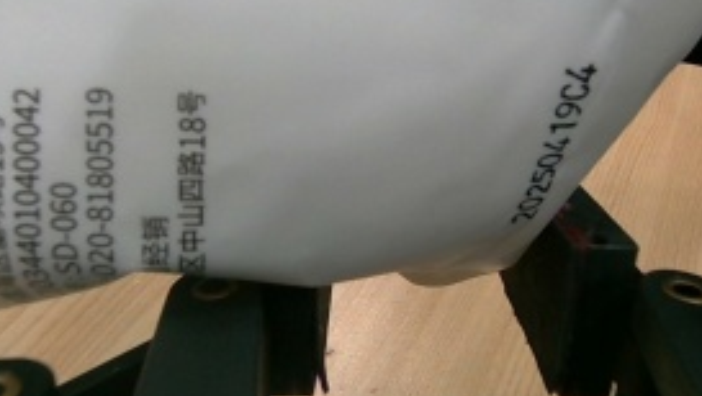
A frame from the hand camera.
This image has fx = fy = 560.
1. does point (613,181) sit closer to the lens than point (618,273) does
Reply YES or NO.
NO
2. Say which is nearer to the lens: point (639,176) or the black stamped date code at (554,142).
black stamped date code at (554,142)
3. If you measured straight from the black stamped date code at (554,142) to point (613,181) with a ruler, what would you get in m? Just the number.
0.208
4. Pick the nearer of point (639,127) and point (484,191).
point (484,191)
5. How much distance lies between point (245,194) and point (618,273), point to point in m? Just the number.
0.047
6. What's the distance from my viewpoint to point (482,173) in m? Just the number.
0.062
